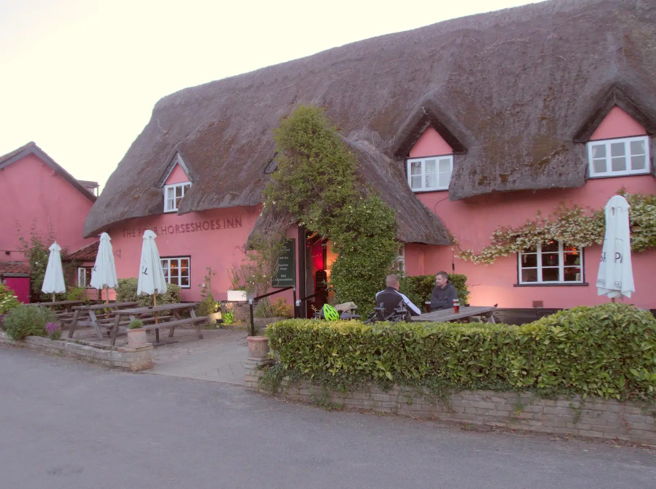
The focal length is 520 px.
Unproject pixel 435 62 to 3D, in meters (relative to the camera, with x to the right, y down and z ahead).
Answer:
(3.10, -5.28, 15.12)

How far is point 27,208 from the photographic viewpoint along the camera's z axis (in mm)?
19344

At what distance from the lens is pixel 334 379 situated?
20.6ft

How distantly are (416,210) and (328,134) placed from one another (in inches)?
116

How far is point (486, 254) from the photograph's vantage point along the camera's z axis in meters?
12.5

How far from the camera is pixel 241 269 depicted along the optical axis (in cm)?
1382

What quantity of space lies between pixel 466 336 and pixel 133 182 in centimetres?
1512

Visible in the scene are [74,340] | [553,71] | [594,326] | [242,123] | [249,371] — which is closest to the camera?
[594,326]

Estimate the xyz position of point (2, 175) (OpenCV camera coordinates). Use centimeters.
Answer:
(-1161, -245, 1867)

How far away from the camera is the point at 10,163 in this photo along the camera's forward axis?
18.7 meters

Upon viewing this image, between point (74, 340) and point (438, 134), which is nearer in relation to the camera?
point (74, 340)

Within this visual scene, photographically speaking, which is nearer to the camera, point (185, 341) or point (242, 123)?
point (185, 341)

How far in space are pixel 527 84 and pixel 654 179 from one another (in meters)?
3.87

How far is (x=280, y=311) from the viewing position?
13062mm

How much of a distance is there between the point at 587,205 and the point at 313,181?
614cm

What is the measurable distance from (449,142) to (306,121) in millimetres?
3961

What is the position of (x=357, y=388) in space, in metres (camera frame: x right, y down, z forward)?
(0.35, 1.70, 6.18)

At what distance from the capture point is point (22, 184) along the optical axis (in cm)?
1925

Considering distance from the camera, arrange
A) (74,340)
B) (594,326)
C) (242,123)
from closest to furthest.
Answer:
1. (594,326)
2. (74,340)
3. (242,123)

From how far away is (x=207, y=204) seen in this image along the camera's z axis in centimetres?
1475

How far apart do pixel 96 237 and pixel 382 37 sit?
43.5 ft

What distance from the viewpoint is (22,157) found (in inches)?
755
